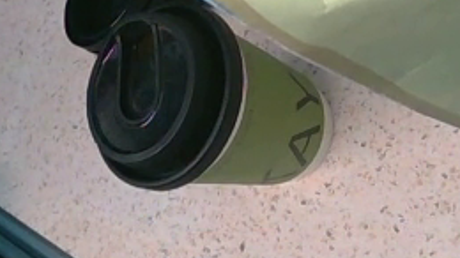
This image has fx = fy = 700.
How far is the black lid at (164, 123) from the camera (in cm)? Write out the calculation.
Actual span: about 8.0 cm
Endpoints: (164, 9), (164, 188)
Span in the image = 188 - 9 = 179 px
Depth = focal length * actual span / span in the image = 700 * 8.0 / 179 = 31.3 cm
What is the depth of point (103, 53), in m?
0.335
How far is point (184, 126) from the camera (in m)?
0.294
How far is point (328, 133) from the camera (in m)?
0.376
